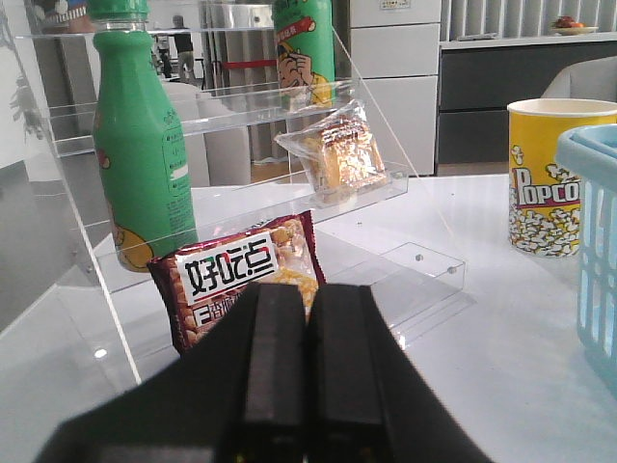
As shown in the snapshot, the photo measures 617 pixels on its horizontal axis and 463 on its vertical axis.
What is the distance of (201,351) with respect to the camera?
8.3 cm

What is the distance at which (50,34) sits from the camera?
43.5 centimetres

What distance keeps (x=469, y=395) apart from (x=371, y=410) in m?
0.340

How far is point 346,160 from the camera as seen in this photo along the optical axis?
49.4 centimetres

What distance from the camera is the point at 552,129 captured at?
1.705ft

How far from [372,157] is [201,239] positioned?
219 millimetres

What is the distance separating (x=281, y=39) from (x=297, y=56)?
0.025 meters

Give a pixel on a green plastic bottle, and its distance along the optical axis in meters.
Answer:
(140, 155), 0.348 meters

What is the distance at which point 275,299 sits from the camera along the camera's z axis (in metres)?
0.107

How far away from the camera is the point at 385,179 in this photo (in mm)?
523

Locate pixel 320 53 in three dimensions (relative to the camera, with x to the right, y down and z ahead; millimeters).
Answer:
(12, -172, 520)

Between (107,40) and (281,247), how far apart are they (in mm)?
198

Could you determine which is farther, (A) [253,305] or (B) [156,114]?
(B) [156,114]

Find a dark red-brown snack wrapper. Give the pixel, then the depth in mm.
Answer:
(242, 275), 366 mm

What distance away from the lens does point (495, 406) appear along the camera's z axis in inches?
14.15

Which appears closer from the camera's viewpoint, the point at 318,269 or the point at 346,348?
the point at 346,348

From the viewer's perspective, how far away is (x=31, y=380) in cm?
41.9

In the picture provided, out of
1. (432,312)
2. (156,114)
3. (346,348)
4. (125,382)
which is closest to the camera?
(346,348)

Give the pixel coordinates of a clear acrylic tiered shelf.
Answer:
(242, 108)

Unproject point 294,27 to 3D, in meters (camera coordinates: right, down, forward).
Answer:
(-0.016, -0.194, 0.504)
